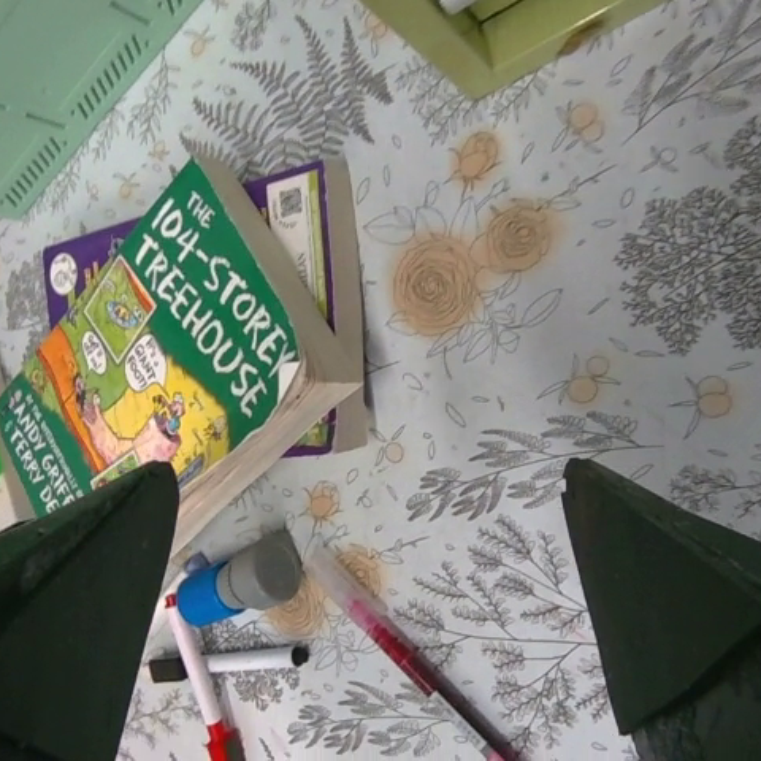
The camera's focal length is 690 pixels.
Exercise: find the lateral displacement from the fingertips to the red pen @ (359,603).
0.6 cm to the left
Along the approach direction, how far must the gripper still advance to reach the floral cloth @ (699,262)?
11.4 cm
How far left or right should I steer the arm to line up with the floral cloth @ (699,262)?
12.0 cm to the right
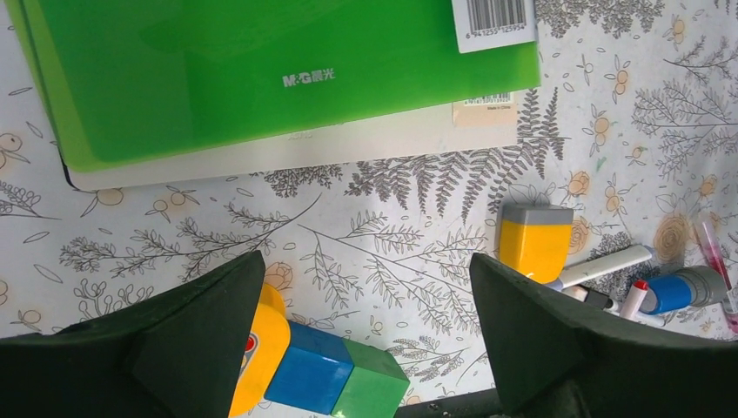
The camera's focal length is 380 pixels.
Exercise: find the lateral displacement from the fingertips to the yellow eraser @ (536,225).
10.7 cm to the right
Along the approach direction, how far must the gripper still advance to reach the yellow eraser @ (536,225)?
6.5 cm
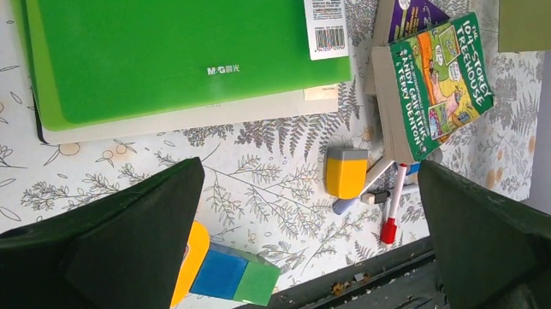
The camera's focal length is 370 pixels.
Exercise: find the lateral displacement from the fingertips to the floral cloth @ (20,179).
17.1 cm to the left
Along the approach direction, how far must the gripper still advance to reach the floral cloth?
3.0 cm
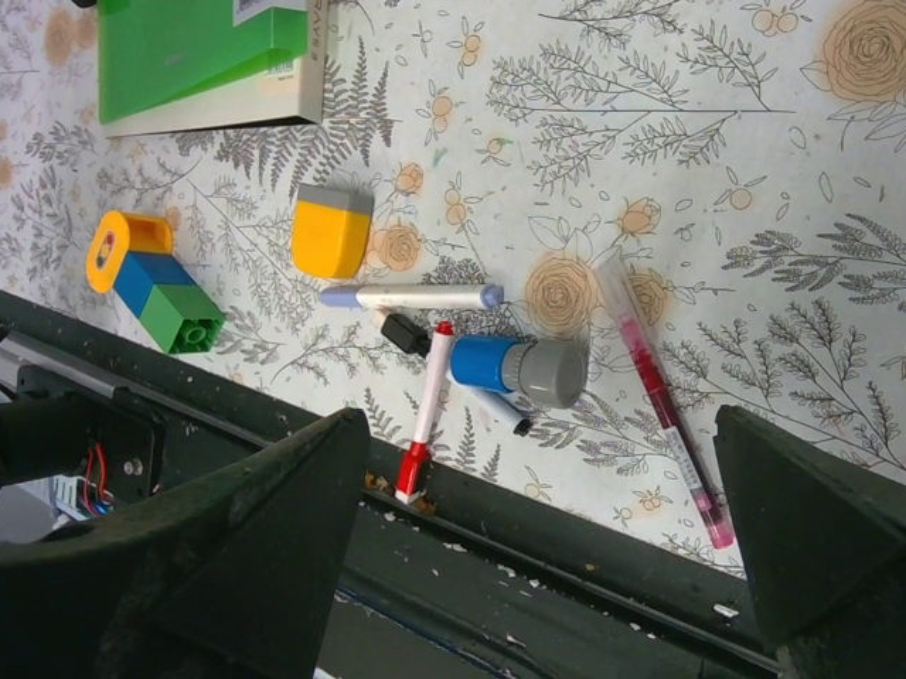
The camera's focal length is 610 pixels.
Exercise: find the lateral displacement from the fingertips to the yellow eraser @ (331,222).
12.1 cm to the left
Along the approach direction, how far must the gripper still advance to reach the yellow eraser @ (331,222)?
19.7 cm
